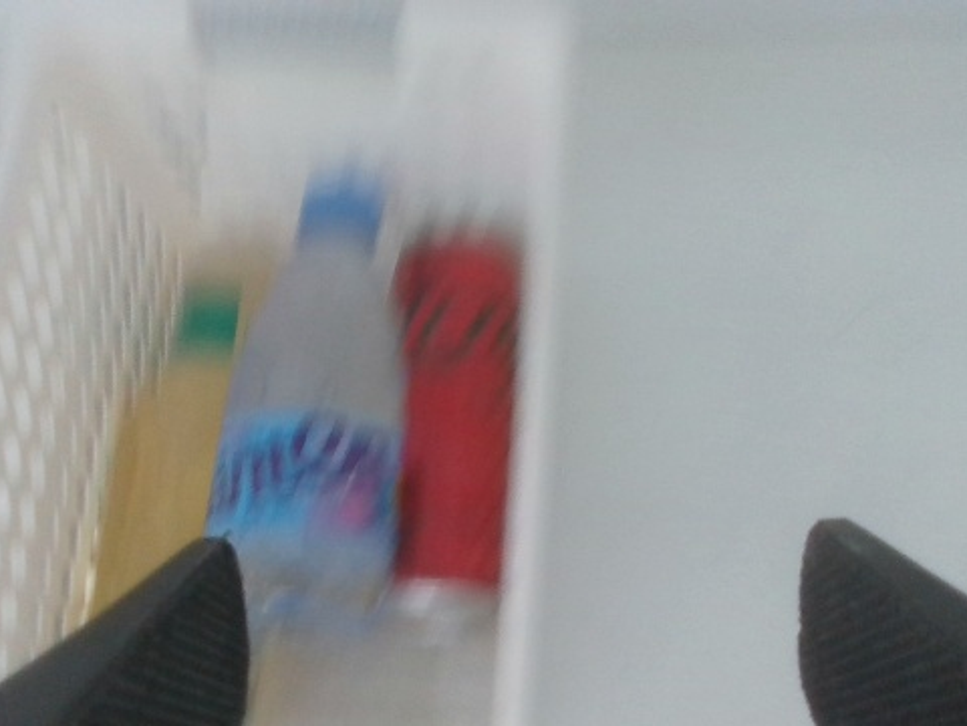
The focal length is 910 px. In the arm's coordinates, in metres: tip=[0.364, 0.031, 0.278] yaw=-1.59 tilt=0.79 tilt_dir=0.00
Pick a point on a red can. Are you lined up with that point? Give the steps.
Red can: at (450, 412)
Where the gripper would land, going straight down: (533, 704)
Gap right in the image ≈ -0.025 m
Gap up in the image ≈ 0.096 m
Image right, in the arm's axes = (cos(yaw), sin(yaw)) = (cos(-1.59), sin(-1.59)) = (-0.019, -1.000)
Image up, in the arm's axes = (-sin(yaw), cos(yaw)) = (1.000, -0.019)
Move = gap right × image right + gap up × image up = -0.025 × (-0.019, -1.000) + 0.096 × (1.000, -0.019) = (0.096, 0.023) m
Goal = tip + move = (0.364, 0.031) + (0.096, 0.023) = (0.460, 0.054) m
Length of the move = √(0.096² + 0.023²) = 0.099 m
Lined up (within 0.02 m)? 0.099 ≥ 0.02, so no
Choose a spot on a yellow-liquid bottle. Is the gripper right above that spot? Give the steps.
Yellow-liquid bottle: at (170, 454)
Where the gripper would land, going straight down: (533, 704)
Gap right in the image ≈ -0.140 m
Gap up in the image ≈ 0.097 m
Image right, in the arm's axes = (cos(yaw), sin(yaw)) = (cos(-1.59), sin(-1.59)) = (-0.019, -1.000)
Image up, in the arm's axes = (-sin(yaw), cos(yaw)) = (1.000, -0.019)
Move = gap right × image right + gap up × image up = -0.140 × (-0.019, -1.000) + 0.097 × (1.000, -0.019) = (0.100, 0.138) m
Goal = tip + move = (0.364, 0.031) + (0.100, 0.138) = (0.464, 0.169) m
Length of the move = √(0.100² + 0.138²) = 0.170 m
Lined up (within 0.02 m)? 0.170 ≥ 0.02, so no
